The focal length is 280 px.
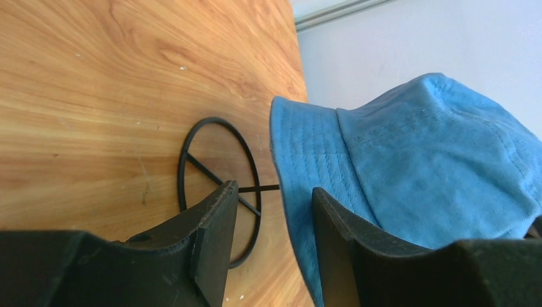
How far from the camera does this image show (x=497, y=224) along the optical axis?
5.52 inches

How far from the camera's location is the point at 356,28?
78.2 cm

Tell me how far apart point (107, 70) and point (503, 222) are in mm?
238

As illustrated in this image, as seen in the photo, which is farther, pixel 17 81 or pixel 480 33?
pixel 480 33

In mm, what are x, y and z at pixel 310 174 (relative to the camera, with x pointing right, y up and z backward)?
(20, -11, -156)

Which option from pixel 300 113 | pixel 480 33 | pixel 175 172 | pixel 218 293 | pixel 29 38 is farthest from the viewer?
pixel 480 33

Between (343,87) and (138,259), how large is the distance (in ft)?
2.65

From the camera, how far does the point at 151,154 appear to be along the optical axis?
188mm

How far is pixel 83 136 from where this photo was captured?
0.476 feet

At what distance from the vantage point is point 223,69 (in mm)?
311

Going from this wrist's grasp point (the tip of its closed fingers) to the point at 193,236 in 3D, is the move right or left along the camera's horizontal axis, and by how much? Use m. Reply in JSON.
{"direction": "left", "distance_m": 0.022}

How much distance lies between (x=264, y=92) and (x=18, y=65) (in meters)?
0.32

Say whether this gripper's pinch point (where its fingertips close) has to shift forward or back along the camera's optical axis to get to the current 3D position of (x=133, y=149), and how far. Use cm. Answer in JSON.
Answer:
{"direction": "forward", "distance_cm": 2.5}

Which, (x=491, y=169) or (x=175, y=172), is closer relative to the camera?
(x=491, y=169)

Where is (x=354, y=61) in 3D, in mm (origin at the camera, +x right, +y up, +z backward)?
(224, 269, -784)

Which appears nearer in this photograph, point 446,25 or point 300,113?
point 300,113

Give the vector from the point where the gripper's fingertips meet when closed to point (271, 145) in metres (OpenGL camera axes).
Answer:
(-0.002, 0.025, -0.011)

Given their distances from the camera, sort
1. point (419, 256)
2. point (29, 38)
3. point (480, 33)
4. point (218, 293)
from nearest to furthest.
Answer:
1. point (419, 256)
2. point (218, 293)
3. point (29, 38)
4. point (480, 33)

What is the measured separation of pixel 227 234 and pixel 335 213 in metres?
0.05

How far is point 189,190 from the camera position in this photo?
0.720 ft

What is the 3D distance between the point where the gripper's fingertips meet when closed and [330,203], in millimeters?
43

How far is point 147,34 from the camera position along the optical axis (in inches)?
8.07

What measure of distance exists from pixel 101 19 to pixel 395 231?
21.3 cm

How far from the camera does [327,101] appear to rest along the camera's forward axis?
812 mm

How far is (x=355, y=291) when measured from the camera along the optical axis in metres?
0.07

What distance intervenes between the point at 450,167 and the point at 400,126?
36 mm

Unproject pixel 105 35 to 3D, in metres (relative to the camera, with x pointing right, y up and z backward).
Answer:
(-0.106, 0.075, -0.169)
